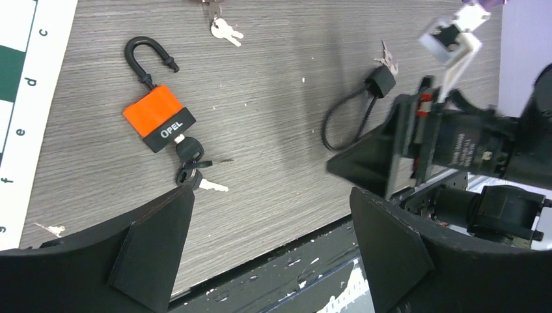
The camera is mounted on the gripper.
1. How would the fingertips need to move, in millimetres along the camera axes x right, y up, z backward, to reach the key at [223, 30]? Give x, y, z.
[-48, 141, -123]
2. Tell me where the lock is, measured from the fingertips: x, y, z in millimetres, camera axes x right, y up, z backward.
[-95, 51, -83]
